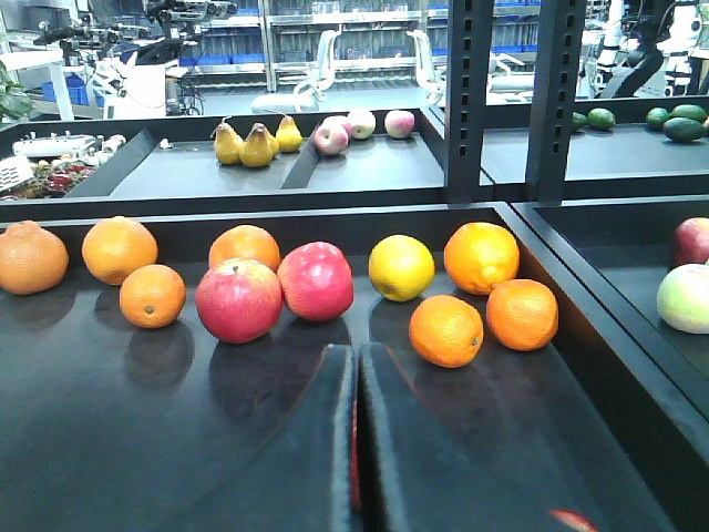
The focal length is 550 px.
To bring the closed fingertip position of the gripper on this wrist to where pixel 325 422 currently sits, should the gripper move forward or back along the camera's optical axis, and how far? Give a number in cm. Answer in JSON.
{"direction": "back", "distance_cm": 3.6}

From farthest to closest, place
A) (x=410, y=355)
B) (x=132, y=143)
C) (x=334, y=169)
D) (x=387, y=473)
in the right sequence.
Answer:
(x=132, y=143) > (x=334, y=169) > (x=410, y=355) > (x=387, y=473)

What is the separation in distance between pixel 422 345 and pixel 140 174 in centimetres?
92.6

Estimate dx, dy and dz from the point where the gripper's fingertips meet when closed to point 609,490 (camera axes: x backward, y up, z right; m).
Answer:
(-0.307, -0.153, 0.196)

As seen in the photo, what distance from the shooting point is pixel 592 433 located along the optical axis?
0.48 metres

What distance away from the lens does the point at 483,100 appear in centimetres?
80.0

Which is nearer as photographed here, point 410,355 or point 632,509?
point 632,509

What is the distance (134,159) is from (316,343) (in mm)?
915

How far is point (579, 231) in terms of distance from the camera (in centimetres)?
81.6

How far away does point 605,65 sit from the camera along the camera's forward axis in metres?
2.49

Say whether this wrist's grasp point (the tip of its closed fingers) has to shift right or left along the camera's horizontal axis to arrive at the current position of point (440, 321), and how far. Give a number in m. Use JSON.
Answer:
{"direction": "right", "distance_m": 0.086}

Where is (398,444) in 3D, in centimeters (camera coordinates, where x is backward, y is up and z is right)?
(-7.8, -2.7, 0.6)

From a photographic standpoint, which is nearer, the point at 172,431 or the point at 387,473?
the point at 387,473

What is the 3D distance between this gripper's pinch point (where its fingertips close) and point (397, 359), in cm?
48.0

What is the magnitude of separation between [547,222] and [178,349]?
1.771 ft

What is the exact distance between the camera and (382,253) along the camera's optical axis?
0.68 m

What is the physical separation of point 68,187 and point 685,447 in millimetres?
1155

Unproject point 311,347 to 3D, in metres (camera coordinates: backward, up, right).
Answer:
(-0.617, -0.107, -0.048)

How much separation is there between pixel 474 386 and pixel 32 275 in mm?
581

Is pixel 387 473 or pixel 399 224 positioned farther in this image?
pixel 399 224

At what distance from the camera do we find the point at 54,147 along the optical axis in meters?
1.33

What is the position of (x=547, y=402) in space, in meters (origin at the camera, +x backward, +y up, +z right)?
(-0.520, -0.141, 0.182)

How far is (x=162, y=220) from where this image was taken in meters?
0.81

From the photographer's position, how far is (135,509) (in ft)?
1.40

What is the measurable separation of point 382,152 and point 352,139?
0.553 ft

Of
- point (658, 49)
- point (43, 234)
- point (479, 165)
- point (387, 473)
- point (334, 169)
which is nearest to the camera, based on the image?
point (387, 473)

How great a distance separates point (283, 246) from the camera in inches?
32.71
